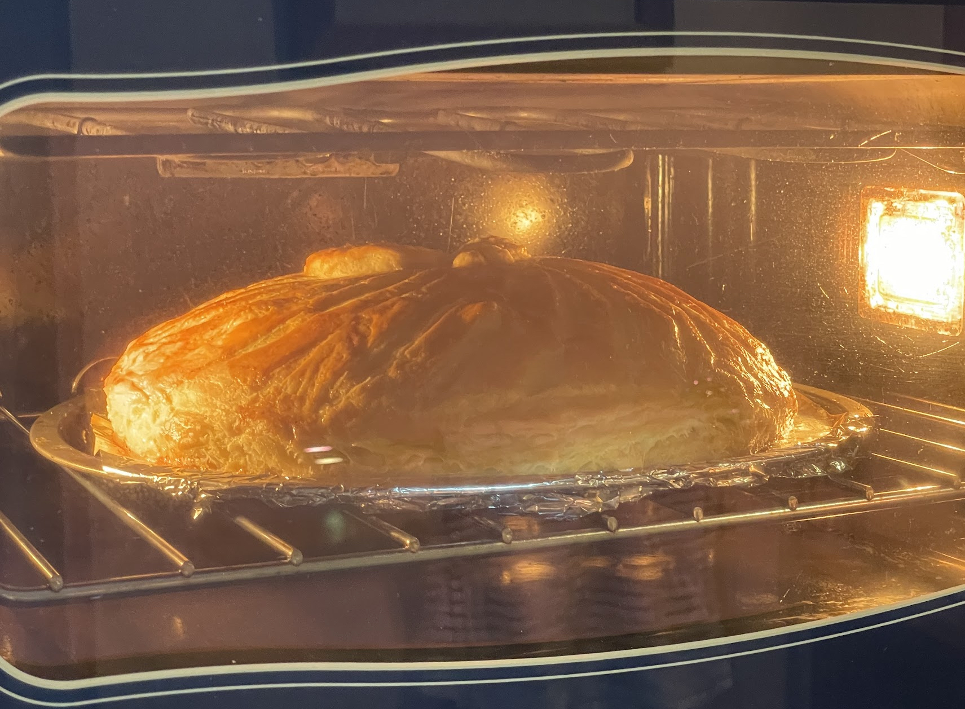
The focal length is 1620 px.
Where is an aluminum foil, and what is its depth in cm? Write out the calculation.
Position in the image: (558, 495)
Opposite edges: (43, 454), (864, 449)
Size in pixels = √((864 - 43)² + (454 - 449)²) = 821 px
Actual size ≈ 33.1 cm
Distance = focal length · actual size / size in pixels = 1620 · 33.1 / 821 = 65.3 cm
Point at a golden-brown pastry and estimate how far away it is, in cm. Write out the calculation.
Position in the image: (448, 369)
Opposite edges: (110, 374), (781, 369)
Size in pixels = √((781 - 110)² + (374 - 369)²) = 671 px
Actual size ≈ 27.9 cm
Distance = focal length · actual size / size in pixels = 1620 · 27.9 / 671 = 67.4 cm
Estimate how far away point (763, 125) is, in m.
0.72
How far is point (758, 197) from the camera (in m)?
0.74
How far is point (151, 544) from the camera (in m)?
0.65
